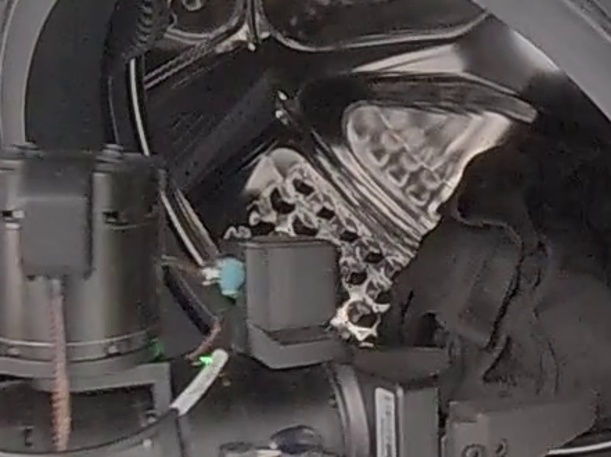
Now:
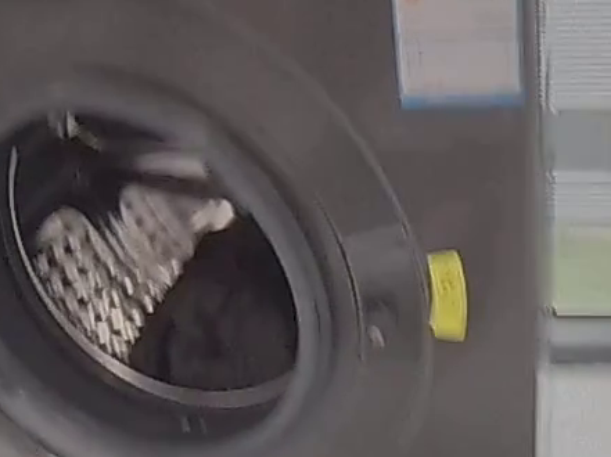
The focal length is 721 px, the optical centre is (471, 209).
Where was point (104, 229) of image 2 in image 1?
[331, 171]
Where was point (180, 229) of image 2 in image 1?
[437, 157]
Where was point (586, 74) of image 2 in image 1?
out of view
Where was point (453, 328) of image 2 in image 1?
out of view
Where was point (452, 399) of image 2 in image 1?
out of view
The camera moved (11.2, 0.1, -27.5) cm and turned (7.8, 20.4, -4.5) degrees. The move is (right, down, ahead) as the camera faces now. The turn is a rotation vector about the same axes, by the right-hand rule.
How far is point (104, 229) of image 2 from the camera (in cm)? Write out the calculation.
Match in image 1: (331, 171)
Lens distortion: too large to triangulate
Depth ≈ 78.7 cm
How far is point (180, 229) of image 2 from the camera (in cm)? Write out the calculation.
Match in image 1: (437, 157)
Lens distortion: too large to triangulate
Depth ≈ 76.8 cm
